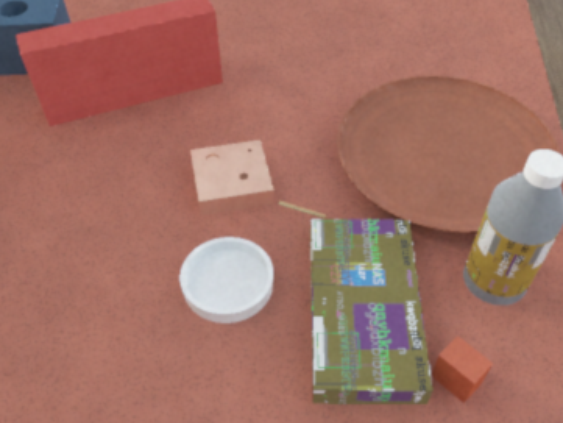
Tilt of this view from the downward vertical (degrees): 40
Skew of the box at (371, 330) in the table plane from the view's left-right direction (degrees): 89
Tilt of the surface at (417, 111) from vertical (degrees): 90
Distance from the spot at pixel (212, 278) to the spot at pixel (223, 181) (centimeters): 11.2
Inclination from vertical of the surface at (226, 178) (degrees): 90
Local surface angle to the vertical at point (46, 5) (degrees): 90
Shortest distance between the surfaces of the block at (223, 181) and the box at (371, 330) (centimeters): 5.9
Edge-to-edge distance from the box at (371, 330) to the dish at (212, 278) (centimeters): 3.7
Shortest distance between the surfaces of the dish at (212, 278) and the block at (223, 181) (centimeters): 4.8
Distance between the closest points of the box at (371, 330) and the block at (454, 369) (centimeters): 0.6
